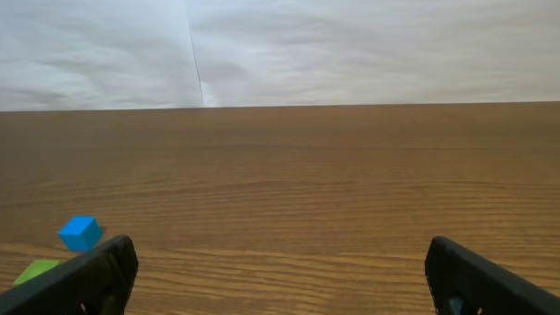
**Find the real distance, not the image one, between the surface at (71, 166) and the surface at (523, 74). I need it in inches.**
32.0

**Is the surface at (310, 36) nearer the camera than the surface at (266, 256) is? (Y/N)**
N

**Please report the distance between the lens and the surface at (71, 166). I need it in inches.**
19.0

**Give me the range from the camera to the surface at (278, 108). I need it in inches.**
24.8

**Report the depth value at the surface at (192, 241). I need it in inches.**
13.1

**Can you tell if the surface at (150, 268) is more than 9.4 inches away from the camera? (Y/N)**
Y

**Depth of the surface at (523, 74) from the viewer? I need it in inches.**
21.9

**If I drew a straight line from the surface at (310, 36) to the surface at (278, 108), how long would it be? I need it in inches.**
6.1

